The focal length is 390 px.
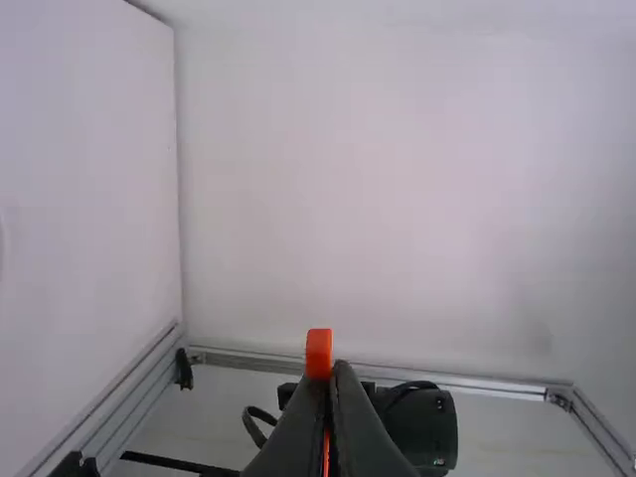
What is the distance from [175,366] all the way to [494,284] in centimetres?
78.3

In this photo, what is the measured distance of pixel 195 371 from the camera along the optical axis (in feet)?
3.416

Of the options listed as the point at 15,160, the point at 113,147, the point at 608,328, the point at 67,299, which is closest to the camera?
the point at 15,160

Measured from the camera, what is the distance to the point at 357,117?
0.863 metres

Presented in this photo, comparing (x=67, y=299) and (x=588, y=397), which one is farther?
(x=588, y=397)

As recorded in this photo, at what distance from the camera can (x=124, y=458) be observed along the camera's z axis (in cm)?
86.4

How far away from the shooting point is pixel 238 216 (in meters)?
0.944

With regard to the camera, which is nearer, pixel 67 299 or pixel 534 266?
pixel 67 299

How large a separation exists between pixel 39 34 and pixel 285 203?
53.8 centimetres

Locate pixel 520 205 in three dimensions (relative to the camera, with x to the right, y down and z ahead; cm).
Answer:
(43.8, -8.4, 87.4)

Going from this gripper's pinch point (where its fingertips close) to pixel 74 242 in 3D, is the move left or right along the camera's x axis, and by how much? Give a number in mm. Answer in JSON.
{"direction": "left", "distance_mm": 387}

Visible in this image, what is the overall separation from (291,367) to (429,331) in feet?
1.176

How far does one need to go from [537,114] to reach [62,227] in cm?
91.6

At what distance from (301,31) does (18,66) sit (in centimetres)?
54.4

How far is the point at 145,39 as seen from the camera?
0.736 metres

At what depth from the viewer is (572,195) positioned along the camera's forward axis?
859 mm

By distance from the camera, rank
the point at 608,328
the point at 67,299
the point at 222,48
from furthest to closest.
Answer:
1. the point at 608,328
2. the point at 222,48
3. the point at 67,299

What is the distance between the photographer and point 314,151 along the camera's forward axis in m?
0.890

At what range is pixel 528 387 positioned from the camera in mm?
923

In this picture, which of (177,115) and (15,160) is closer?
(15,160)

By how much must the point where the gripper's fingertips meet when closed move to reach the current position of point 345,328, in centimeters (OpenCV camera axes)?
(4.7, 18.4, 89.1)

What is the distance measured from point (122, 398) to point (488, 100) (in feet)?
3.102

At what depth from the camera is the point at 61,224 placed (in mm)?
559

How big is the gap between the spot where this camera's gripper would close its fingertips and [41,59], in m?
0.616

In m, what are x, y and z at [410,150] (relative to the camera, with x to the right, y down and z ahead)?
(0.189, -0.205, 0.868)

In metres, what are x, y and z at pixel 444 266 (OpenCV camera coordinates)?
(0.280, 0.058, 0.922)

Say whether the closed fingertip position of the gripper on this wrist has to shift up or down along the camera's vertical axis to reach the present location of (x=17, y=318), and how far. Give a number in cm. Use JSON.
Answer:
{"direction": "down", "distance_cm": 6.4}
